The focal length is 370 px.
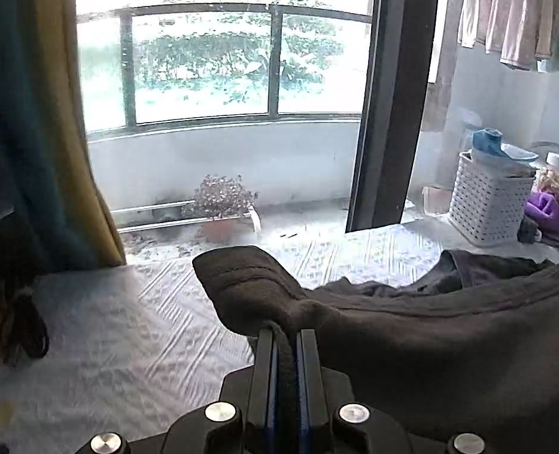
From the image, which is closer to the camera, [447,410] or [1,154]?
[447,410]

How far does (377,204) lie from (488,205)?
18.0 cm

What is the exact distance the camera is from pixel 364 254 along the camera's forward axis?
0.471m

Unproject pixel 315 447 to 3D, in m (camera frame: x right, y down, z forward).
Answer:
(0.008, 0.047, 0.069)

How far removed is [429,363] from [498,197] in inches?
15.63

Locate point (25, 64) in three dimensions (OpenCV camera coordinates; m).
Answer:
(-0.204, -0.134, 0.224)

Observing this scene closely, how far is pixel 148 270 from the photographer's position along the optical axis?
41.6 centimetres

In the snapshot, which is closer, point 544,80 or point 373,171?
point 373,171

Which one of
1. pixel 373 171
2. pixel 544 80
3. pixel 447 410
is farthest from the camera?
pixel 544 80

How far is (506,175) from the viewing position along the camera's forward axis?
17.30 inches

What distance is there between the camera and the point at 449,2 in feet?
5.402

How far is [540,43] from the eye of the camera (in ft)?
3.507

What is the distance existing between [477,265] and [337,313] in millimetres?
362

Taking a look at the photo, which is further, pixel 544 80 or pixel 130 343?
pixel 544 80

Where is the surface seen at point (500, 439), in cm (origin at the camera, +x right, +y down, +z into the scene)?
(10.2, 9.7, 12.6)

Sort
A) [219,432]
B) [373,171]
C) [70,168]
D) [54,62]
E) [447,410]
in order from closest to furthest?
[219,432]
[447,410]
[54,62]
[70,168]
[373,171]

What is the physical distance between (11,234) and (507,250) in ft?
2.163

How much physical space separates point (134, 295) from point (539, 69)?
2023mm

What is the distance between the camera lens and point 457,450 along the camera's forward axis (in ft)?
0.197

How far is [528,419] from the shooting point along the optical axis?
5.12 inches

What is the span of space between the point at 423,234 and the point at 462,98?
1951 millimetres

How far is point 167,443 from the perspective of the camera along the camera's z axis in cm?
6.5

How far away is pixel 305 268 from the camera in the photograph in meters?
0.439
